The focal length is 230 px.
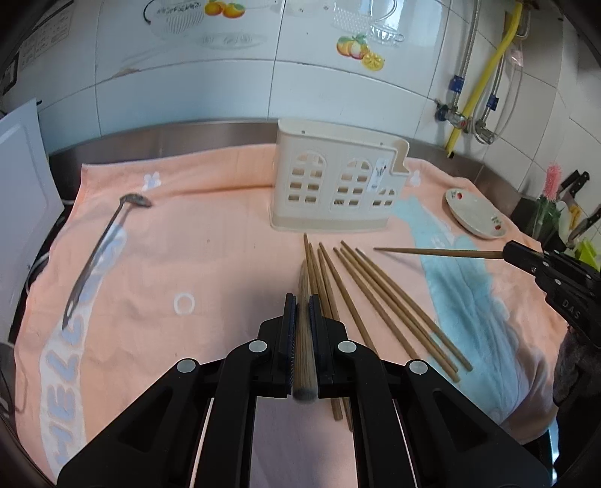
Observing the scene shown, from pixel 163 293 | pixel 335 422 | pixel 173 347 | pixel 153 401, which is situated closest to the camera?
pixel 153 401

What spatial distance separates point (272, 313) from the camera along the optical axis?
23.4 cm

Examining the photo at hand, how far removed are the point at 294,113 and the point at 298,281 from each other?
0.296 metres

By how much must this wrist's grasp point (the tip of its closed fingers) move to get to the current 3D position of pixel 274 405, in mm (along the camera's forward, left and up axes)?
(35, 25, -108)

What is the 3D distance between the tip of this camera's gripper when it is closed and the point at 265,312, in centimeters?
11.7

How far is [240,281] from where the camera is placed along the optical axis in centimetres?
25.6

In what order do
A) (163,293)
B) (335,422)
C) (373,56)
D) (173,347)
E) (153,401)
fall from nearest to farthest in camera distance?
(153,401), (335,422), (173,347), (163,293), (373,56)

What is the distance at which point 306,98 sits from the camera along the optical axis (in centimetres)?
35.4

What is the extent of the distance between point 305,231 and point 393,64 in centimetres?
36.9

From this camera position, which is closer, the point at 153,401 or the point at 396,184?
the point at 153,401

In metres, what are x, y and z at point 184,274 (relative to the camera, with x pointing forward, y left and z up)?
(0.247, 0.140, -0.037)

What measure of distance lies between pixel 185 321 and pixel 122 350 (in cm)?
8.1

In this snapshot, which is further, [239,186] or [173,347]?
[239,186]

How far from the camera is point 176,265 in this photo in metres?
0.252

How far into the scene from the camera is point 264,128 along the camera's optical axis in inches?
13.94

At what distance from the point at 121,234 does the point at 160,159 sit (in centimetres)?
15.1

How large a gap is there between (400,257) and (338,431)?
0.849ft

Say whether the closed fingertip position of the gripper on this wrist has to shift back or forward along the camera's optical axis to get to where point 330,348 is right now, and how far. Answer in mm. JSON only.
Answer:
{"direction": "back", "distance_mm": 56}

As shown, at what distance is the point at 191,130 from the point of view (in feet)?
1.049

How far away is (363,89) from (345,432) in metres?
0.507

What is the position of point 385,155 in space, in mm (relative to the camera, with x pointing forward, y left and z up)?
(265, -104, 110)

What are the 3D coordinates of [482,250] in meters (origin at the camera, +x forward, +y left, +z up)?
(0.382, -0.381, -0.016)

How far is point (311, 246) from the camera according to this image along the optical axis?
31.7 centimetres

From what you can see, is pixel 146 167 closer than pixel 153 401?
No

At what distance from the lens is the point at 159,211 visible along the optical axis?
12.11 inches

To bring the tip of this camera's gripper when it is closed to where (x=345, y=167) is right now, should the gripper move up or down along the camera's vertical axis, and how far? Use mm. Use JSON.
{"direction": "up", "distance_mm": 126}

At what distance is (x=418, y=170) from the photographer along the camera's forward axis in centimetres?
48.0
